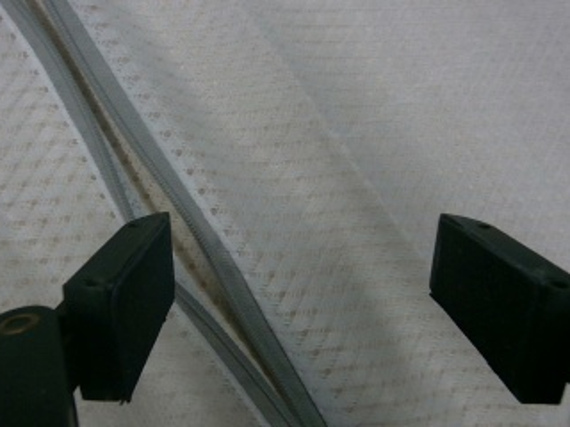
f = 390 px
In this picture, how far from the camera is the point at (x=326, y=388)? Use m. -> about 0.130 m
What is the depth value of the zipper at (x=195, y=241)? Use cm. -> about 13.0 cm
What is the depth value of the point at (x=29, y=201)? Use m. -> about 0.124 m
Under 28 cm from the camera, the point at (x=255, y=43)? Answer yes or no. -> yes
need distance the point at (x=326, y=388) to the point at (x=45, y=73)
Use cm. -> about 14.5 cm
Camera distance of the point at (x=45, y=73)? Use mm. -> about 130 mm
